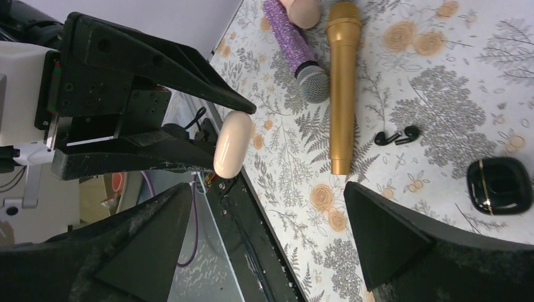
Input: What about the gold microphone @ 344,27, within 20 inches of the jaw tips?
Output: Yep.
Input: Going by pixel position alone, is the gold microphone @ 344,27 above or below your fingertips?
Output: Above.
